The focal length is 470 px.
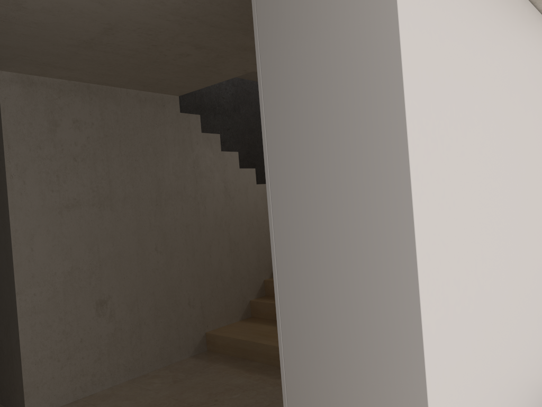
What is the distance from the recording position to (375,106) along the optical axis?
1.51 m

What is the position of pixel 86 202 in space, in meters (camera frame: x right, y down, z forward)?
(-1.49, -0.01, 3.78)

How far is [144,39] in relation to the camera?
296 centimetres

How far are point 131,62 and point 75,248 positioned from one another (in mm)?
1503

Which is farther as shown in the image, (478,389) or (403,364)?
(478,389)

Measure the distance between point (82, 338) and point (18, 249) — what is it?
870 millimetres

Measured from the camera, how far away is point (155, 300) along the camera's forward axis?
4217 mm

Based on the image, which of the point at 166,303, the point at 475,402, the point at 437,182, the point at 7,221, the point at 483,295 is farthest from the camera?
the point at 166,303

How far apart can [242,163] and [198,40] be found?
327 centimetres

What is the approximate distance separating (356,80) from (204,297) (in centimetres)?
349

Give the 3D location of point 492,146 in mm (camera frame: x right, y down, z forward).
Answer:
(985, -253, 2087)

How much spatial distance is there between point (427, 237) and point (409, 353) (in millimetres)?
373

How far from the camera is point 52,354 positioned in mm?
3516

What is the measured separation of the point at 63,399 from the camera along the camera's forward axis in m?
3.56

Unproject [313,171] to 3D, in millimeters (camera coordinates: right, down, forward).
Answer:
(153, -113, 1689)

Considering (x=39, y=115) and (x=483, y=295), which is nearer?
(x=483, y=295)

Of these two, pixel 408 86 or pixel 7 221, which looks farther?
pixel 7 221

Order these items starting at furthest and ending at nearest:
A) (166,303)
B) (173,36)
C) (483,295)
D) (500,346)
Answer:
(166,303) > (173,36) > (500,346) > (483,295)

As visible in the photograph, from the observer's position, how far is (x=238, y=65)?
12.1ft

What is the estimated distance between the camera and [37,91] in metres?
3.54

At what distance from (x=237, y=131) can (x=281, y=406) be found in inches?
152

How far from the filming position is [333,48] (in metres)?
1.61

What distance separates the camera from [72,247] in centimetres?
367
